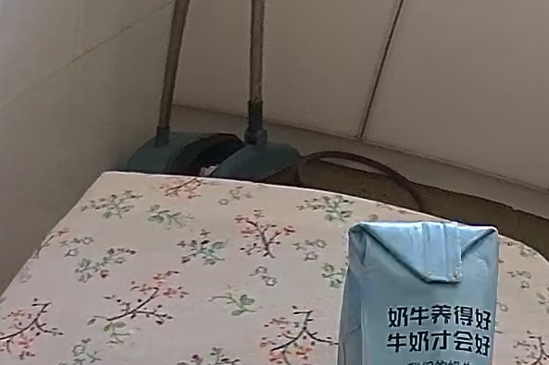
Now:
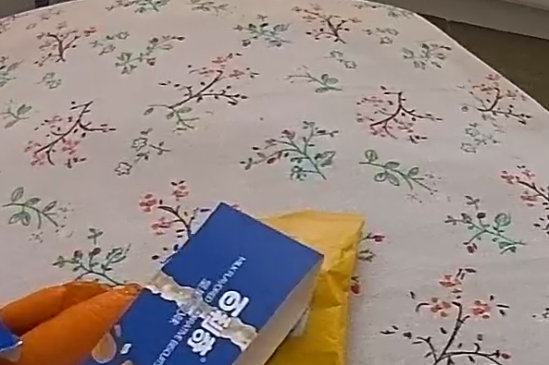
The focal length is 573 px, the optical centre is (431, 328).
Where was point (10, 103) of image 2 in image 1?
[229, 288]
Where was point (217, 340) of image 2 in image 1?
out of view
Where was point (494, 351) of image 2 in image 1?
out of view
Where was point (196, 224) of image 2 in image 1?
out of view
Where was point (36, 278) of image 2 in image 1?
out of view
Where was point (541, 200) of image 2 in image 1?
out of view
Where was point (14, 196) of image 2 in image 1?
out of view
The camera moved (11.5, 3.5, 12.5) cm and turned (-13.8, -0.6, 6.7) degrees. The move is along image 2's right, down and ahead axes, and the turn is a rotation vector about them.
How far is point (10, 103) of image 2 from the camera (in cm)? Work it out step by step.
Same point in image 1: (229, 288)
Lens distortion: too large to triangulate
Estimated depth ~ 27.3 cm
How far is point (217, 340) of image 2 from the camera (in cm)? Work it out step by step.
Same point in image 1: out of view, so can't triangulate
Estimated depth ~ 19.4 cm
